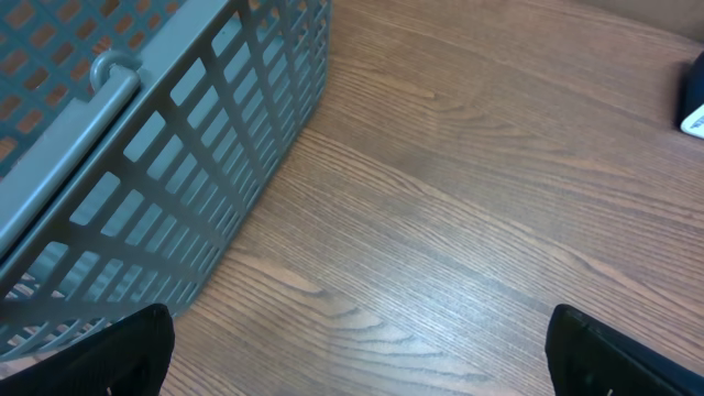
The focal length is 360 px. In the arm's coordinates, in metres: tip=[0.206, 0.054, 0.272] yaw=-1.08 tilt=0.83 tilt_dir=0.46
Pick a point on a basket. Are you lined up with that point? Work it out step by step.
Basket: pixel (238, 78)
Spot straight below the gripper: (343, 335)
Gap right in the picture ≈ -0.070 m
Gap up in the picture ≈ 0.147 m
Picture right, in the arm's axes = (cos(yaw), sin(yaw)) = (cos(-1.08), sin(-1.08)) = (0.471, -0.882)
Picture up, in the arm's axes = (-sin(yaw), cos(yaw)) = (0.882, 0.471)
Move = gap right · picture right + gap up · picture up = -0.070 · (0.471, -0.882) + 0.147 · (0.882, 0.471) = (0.097, 0.131) m
Goal = tip + move = (0.206, 0.054) + (0.097, 0.131) = (0.303, 0.185) m
Distance to move = √(0.097² + 0.131²) = 0.163 m
Lined up (within 0.02 m)? 0.163 ≥ 0.02, so no
